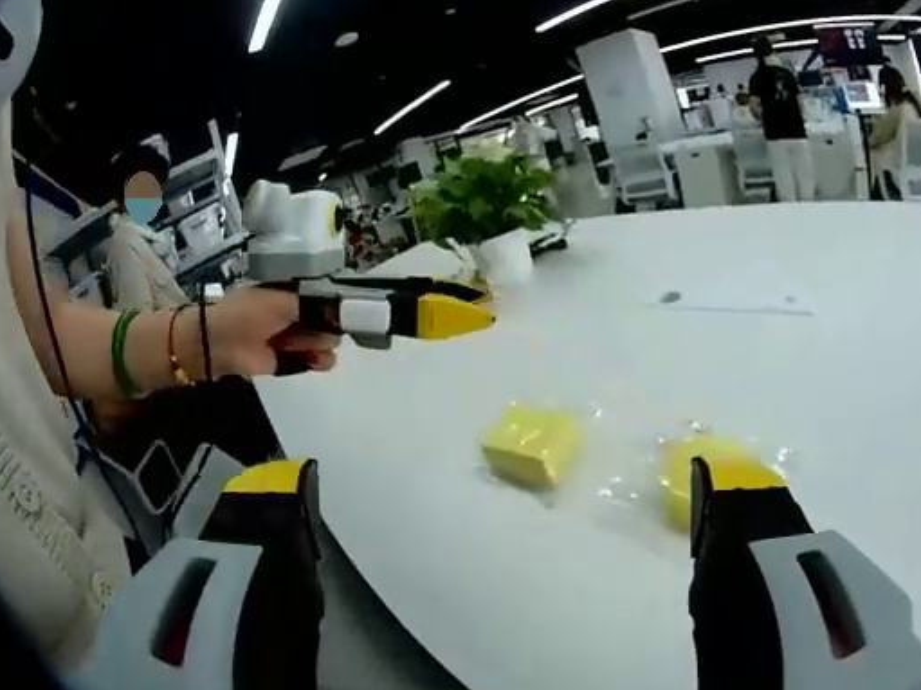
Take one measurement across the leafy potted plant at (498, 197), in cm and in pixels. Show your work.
Real size ~ 24.9 cm
Edges: (467, 244), (525, 159)
Size in the image = sqrt((525 - 467)**2 + (244 - 159)**2) = 103 px
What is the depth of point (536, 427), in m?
0.375
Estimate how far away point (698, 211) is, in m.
1.020
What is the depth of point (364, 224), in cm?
580.9
